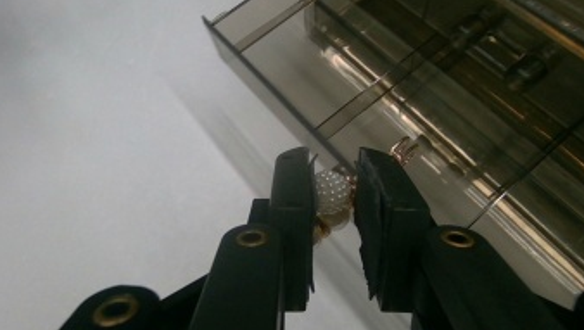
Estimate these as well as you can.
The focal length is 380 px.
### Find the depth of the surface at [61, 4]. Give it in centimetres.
The camera is 27.9 centimetres from the surface at [61, 4].

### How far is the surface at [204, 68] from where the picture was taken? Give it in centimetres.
24.6 centimetres.

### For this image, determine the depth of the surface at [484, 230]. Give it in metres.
Roughly 0.187 metres from the viewpoint.

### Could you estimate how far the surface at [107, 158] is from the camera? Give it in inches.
I'd estimate 8.8 inches.

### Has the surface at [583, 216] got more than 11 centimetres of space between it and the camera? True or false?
True

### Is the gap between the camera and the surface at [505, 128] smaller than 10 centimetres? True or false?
False

